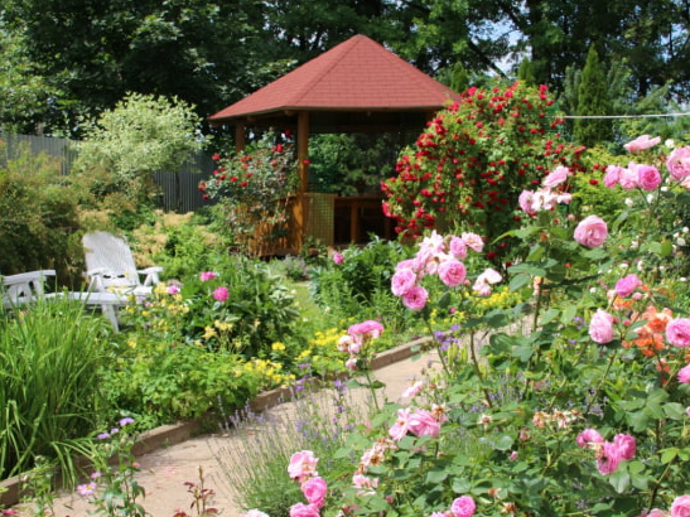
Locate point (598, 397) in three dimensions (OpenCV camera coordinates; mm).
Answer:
(892, 490, 2607)

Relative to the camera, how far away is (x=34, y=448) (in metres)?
3.49

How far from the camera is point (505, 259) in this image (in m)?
9.23

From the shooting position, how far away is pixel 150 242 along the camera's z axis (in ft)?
33.3

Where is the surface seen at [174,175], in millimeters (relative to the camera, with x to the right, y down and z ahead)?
(-4224, -2049, 18393)

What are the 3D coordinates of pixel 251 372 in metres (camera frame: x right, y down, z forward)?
(-0.57, 0.69, 4.50)

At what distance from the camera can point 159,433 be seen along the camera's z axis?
406 cm

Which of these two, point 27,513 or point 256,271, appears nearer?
point 27,513

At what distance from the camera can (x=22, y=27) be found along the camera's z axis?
2029 cm

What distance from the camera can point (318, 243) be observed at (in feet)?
37.6

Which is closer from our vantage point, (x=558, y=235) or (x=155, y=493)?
(x=558, y=235)

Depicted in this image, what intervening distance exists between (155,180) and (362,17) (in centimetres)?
1060

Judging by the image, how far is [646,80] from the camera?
25.4 metres

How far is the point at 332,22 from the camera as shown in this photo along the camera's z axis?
24.2m

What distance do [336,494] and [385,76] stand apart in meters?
11.8

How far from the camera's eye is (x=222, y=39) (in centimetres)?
2077

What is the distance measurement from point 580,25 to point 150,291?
23.0 m

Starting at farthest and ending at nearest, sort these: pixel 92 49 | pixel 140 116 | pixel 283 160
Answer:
1. pixel 92 49
2. pixel 140 116
3. pixel 283 160

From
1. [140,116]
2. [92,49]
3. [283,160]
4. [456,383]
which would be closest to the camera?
[456,383]

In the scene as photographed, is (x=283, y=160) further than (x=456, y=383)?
Yes

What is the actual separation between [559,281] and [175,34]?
1873cm

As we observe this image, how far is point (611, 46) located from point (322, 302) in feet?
68.5

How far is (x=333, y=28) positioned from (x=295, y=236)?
1484 cm
